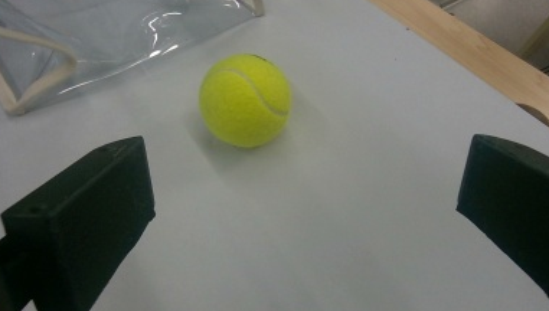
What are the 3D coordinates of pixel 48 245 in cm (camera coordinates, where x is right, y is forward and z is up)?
(-4.0, 5.6, -1.6)

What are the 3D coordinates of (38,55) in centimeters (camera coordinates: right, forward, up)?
(-21.6, 29.0, 9.2)

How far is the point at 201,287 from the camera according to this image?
195mm

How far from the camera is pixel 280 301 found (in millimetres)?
192

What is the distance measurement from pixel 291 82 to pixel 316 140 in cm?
6.6

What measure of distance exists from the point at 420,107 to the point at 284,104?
141 mm

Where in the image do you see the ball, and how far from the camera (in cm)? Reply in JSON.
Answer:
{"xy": [245, 101], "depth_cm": 20.3}

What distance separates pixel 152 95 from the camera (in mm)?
273

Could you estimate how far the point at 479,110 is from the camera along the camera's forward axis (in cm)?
28.0

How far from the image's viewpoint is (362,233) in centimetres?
21.7

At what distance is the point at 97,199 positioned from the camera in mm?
67

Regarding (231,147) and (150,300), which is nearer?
(150,300)

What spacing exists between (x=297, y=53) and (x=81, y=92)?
0.20 metres

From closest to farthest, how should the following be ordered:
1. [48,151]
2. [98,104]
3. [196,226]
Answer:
[196,226]
[48,151]
[98,104]

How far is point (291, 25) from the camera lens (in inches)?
13.05

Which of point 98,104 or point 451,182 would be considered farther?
point 98,104

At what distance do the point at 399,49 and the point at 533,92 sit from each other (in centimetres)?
15.3

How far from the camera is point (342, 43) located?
32.0 cm
